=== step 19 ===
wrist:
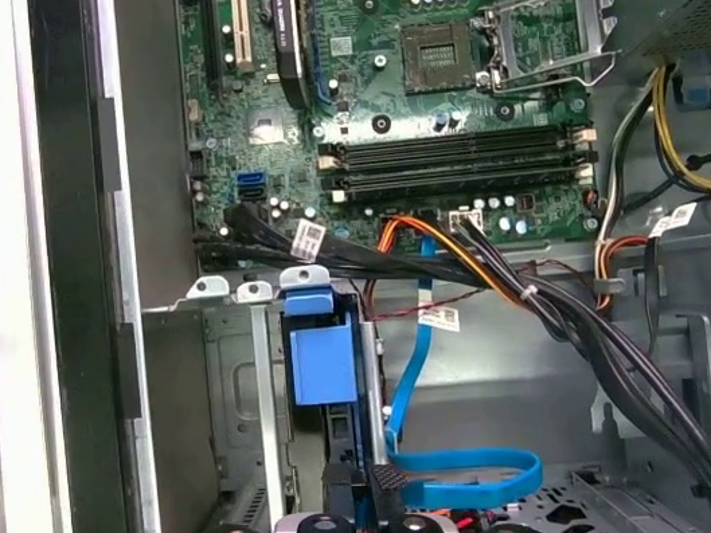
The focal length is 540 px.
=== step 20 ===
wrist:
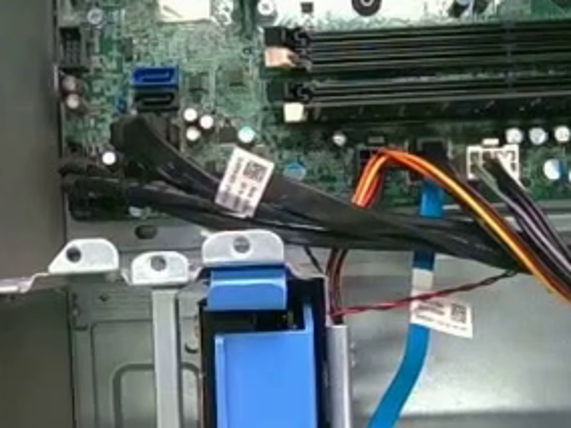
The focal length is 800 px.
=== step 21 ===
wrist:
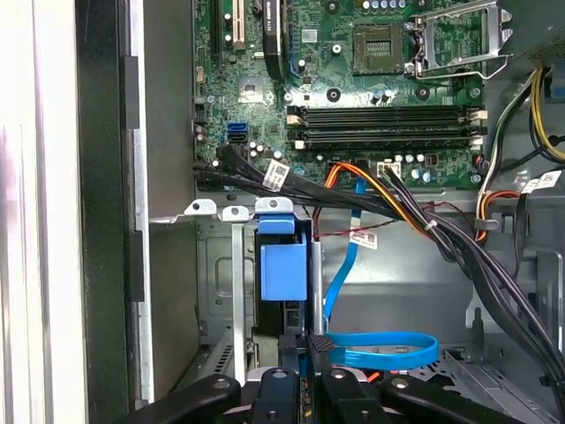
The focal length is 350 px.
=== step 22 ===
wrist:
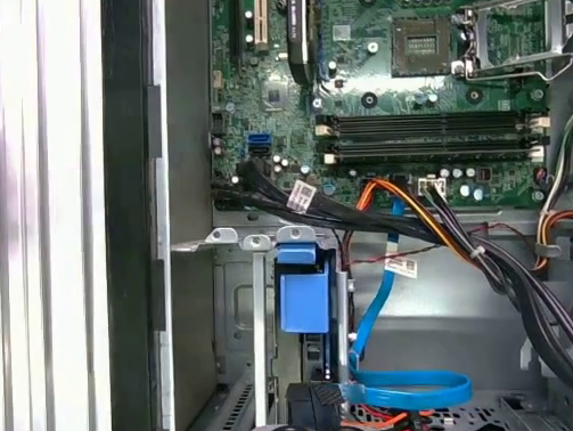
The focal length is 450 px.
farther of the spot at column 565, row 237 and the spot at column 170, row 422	The spot at column 565, row 237.
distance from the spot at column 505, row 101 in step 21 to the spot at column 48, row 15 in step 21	426 millimeters.
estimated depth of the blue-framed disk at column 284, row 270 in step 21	163 millimeters.
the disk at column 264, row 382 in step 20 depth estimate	169 millimeters.
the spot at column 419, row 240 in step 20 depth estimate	256 millimeters.
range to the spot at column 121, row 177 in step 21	149 millimeters.
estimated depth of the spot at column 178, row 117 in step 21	258 millimeters.
